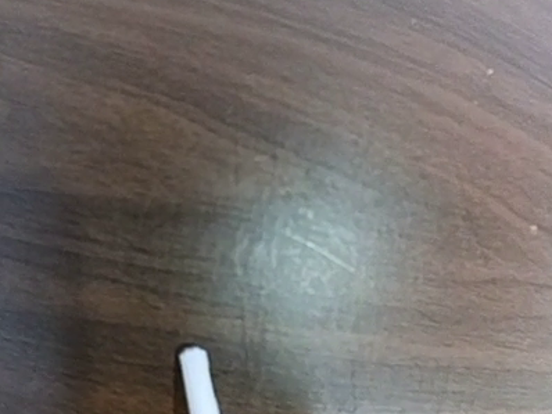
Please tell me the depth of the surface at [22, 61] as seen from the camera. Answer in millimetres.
100mm

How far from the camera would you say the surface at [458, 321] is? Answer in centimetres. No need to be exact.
12cm

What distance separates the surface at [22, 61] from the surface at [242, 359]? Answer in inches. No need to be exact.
4in

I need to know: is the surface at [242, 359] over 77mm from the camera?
yes

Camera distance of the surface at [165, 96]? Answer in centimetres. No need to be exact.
11cm

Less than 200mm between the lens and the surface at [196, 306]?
yes

